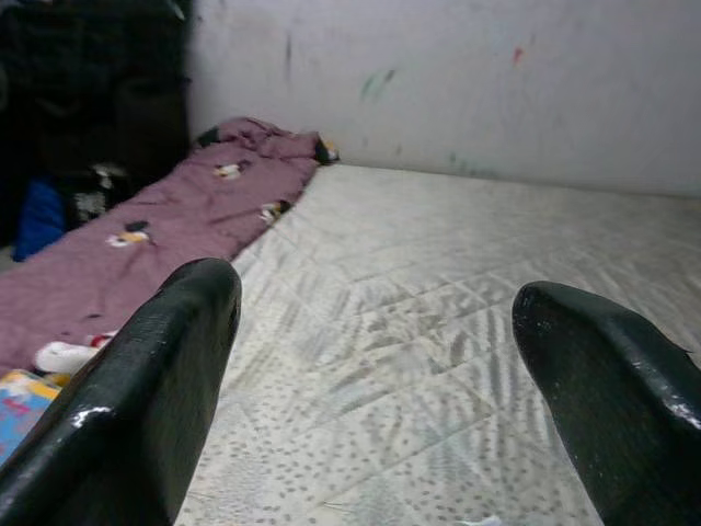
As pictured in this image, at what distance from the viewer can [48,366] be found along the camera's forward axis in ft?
1.964

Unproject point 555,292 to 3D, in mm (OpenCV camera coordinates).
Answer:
(41, 6, 89)

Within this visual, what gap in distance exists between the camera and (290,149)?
144.9cm

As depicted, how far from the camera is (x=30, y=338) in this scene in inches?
25.19

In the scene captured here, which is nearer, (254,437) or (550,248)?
(254,437)

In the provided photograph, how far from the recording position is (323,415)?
58.2 centimetres

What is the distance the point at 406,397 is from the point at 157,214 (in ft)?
2.547

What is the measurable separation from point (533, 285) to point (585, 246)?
1089 millimetres

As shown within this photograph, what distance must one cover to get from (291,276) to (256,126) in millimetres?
825

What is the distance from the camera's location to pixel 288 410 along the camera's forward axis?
587mm

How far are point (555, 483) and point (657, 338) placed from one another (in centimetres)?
53.2

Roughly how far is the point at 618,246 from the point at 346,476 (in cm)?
89.6

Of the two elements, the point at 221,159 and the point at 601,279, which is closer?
the point at 601,279

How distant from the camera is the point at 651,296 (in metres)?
0.868

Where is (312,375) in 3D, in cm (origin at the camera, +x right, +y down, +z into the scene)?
(-5.9, 16.5, 64.6)

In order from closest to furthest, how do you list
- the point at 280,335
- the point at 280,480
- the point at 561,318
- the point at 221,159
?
the point at 561,318, the point at 280,480, the point at 280,335, the point at 221,159

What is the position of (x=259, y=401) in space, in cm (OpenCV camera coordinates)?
(-12.7, 18.8, 59.8)

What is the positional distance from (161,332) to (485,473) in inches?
21.10

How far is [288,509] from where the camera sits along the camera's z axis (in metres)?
0.469

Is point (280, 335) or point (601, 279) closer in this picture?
point (280, 335)

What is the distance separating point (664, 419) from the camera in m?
0.060

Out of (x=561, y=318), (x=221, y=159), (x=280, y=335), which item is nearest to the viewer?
(x=561, y=318)

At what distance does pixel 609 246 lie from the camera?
3.480ft
